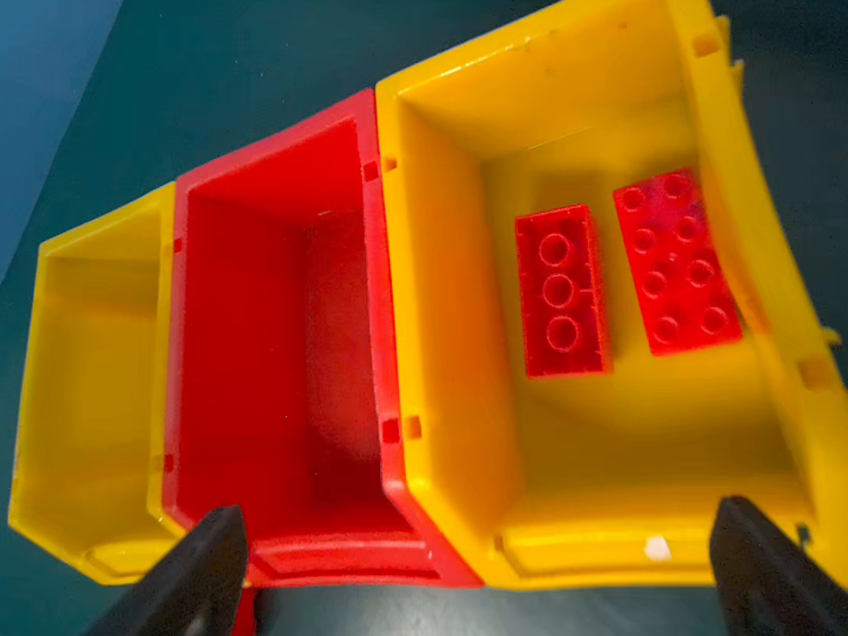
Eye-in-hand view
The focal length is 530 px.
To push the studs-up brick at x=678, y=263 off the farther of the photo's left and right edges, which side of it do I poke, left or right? Right.
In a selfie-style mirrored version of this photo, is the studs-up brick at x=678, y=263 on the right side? No.
